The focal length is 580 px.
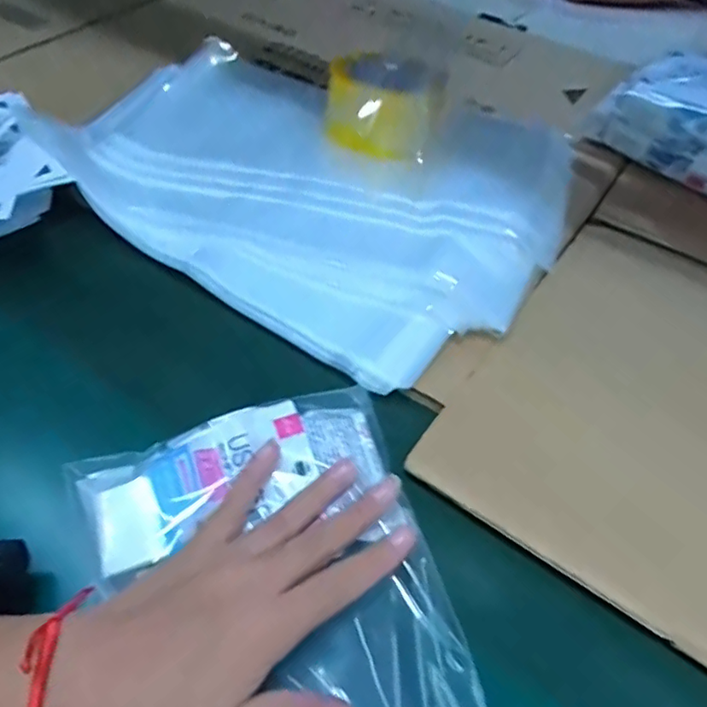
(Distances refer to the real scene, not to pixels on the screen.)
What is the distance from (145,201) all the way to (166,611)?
13.33 inches

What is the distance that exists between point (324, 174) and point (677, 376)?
1.169ft

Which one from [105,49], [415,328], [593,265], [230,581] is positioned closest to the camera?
[230,581]

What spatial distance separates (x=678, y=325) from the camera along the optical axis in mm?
466

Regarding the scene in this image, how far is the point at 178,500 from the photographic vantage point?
310mm

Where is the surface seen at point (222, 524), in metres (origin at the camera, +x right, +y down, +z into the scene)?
(-0.067, 0.088, 0.297)

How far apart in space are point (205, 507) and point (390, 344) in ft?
0.532

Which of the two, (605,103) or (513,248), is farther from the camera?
(605,103)

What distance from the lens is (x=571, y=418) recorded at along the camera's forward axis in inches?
18.83

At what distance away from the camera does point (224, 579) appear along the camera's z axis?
0.880 feet

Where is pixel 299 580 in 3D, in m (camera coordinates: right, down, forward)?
(-0.025, 0.105, 0.269)

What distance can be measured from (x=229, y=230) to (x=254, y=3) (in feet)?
1.472

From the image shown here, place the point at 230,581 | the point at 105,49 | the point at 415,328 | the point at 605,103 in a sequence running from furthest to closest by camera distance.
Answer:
the point at 105,49 > the point at 605,103 > the point at 415,328 > the point at 230,581

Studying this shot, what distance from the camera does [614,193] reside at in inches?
21.40

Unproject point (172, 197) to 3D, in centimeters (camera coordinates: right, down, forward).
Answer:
(-15.2, -13.0, 48.5)

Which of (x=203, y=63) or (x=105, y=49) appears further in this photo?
(x=105, y=49)

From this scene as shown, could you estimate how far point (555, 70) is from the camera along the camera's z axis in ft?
2.234

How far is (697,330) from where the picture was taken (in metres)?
0.463

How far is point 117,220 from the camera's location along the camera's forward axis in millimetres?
470

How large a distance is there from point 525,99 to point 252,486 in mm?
533

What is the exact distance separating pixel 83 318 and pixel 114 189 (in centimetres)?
17.1

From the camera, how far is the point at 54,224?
1.649 feet

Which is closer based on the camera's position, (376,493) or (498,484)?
(376,493)
